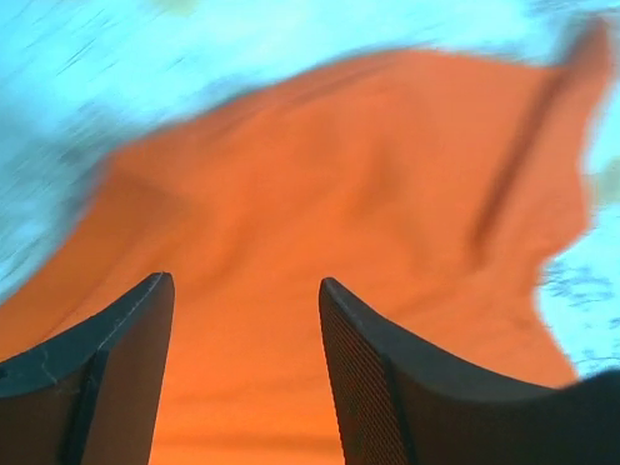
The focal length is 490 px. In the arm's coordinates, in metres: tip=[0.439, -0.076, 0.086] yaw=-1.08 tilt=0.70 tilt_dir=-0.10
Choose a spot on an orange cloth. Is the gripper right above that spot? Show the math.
Orange cloth: at (356, 173)
Where the gripper would land: (171, 221)
Gap right in the image ≈ 0.095 m
Gap up in the image ≈ 0.014 m
Image right, in the arm's axes = (cos(yaw), sin(yaw)) = (cos(-1.08), sin(-1.08)) = (0.471, -0.882)
Image up, in the arm's axes = (-sin(yaw), cos(yaw)) = (0.882, 0.471)
Move = gap right × image right + gap up × image up = 0.095 × (0.471, -0.882) + 0.014 × (0.882, 0.471) = (0.057, -0.077) m
New position = tip + move = (0.439, -0.076) + (0.057, -0.077) = (0.496, -0.153) m
Distance to move = √(0.057² + (-0.077)²) = 0.096 m
Lined up (within 0.02 m)? 0.096 ≥ 0.02, so no
